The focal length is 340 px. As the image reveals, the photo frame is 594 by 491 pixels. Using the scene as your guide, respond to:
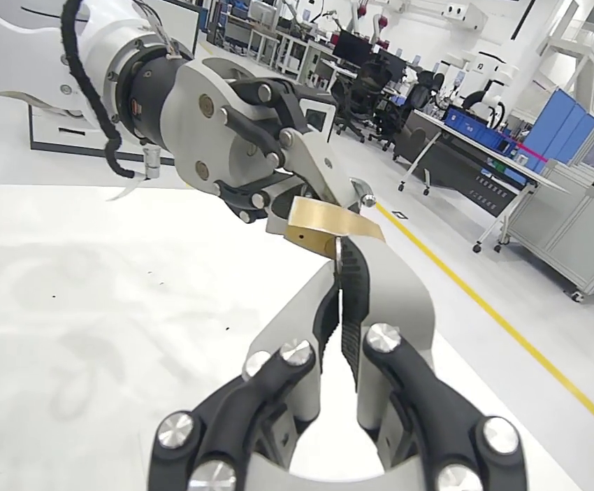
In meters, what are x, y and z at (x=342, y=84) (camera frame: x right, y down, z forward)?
(0.639, -2.173, 4.525)

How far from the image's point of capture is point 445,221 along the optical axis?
9.748ft

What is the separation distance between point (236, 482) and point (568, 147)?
24.194 ft

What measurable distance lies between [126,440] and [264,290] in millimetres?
230

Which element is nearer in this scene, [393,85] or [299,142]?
[299,142]

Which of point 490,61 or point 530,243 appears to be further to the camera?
point 490,61

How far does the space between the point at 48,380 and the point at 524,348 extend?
83.05 inches

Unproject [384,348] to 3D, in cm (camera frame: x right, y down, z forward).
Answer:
(2.3, 2.7, 8.5)

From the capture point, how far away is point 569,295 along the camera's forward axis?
2430 millimetres

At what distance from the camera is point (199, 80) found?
0.587ft

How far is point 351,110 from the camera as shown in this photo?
456.9 cm

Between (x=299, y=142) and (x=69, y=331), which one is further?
(x=69, y=331)

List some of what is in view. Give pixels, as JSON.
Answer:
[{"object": "key", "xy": [340, 249]}]

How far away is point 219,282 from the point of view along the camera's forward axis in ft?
1.422

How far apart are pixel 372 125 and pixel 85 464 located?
17.249ft

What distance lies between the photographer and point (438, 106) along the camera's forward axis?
12.382 ft

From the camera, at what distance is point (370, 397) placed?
0.290 feet

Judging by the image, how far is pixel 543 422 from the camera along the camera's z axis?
1309 millimetres
